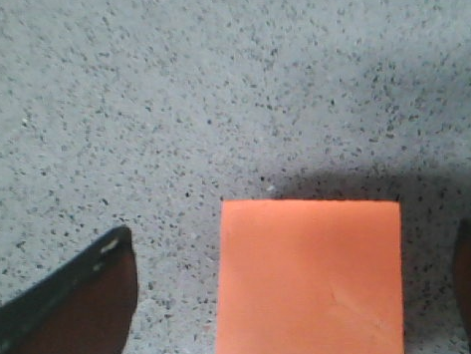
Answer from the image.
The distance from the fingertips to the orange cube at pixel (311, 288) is 4.4 cm.
